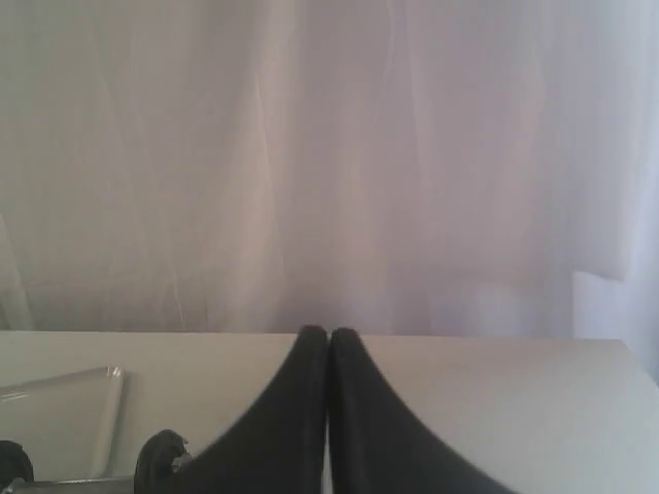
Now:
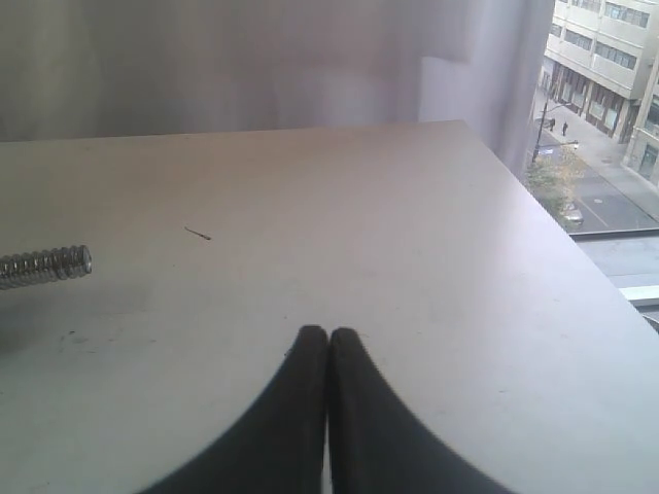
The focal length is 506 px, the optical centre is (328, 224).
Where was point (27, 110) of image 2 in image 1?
[224, 310]
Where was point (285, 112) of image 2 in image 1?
[436, 319]
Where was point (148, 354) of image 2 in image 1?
out of view
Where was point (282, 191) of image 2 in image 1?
[436, 410]
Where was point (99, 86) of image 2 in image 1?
[281, 293]
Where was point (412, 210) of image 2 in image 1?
[570, 450]
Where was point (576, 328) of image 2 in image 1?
out of view
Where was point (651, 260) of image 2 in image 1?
out of view
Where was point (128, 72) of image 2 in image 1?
[305, 283]
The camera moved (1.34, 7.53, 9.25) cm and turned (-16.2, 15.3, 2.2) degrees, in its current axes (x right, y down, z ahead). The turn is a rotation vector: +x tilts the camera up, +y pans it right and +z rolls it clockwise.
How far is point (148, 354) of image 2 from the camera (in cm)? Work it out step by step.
In image 1: out of view, so can't triangulate
Depth ≈ 35.6 cm
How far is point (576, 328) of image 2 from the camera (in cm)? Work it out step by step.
In image 1: out of view, so can't triangulate
Depth ≈ 36.2 cm
